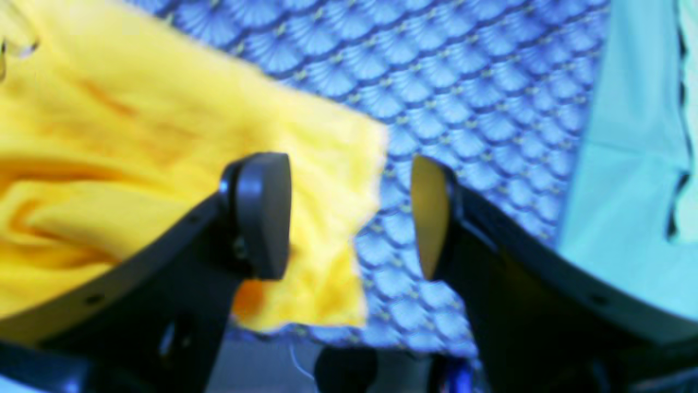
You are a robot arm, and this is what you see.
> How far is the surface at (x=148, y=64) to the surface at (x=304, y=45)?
Roughly 8.8 centimetres in a straight line.
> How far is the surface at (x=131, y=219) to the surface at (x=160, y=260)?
Roughly 10.3 centimetres in a straight line.
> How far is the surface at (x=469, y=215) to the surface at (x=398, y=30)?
Roughly 17.8 centimetres in a straight line.
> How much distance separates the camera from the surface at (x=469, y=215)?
Roughly 8.0 centimetres.
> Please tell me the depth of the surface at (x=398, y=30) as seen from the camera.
20.9 centimetres.
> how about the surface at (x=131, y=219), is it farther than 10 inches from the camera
Nope
